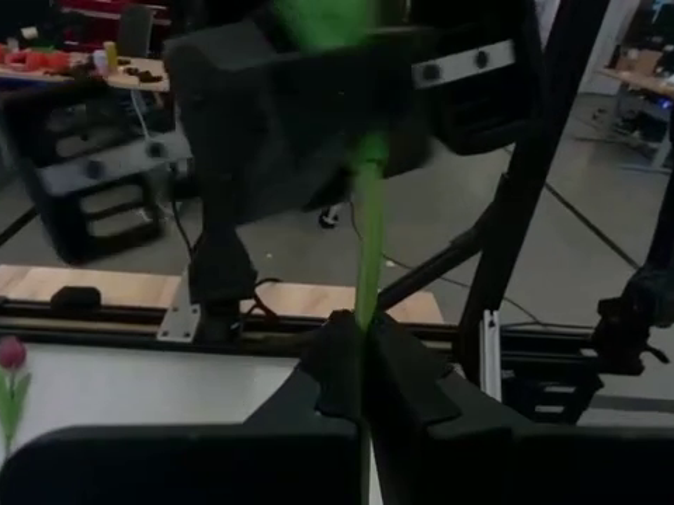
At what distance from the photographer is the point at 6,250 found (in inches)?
93.43

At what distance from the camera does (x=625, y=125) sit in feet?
15.616

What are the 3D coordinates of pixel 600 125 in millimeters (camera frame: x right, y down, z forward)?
(2830, -1367, 4942)

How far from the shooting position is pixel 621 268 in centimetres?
284.2

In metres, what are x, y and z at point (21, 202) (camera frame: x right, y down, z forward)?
(-2.005, -0.318, 2.816)

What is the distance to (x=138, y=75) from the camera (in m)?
2.645

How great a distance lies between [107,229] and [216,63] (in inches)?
2.88

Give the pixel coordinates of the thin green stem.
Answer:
(362, 303)

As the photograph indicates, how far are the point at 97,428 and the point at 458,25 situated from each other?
0.564ft

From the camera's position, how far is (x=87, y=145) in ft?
0.486

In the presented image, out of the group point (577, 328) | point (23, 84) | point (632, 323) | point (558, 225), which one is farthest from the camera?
point (558, 225)

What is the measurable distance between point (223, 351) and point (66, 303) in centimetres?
25.3

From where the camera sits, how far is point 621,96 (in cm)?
462.3

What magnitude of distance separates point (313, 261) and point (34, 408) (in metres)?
2.058

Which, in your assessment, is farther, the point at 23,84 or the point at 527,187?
the point at 23,84

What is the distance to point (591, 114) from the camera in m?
4.990

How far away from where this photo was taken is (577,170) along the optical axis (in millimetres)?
4317

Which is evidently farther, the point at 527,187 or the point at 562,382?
the point at 562,382
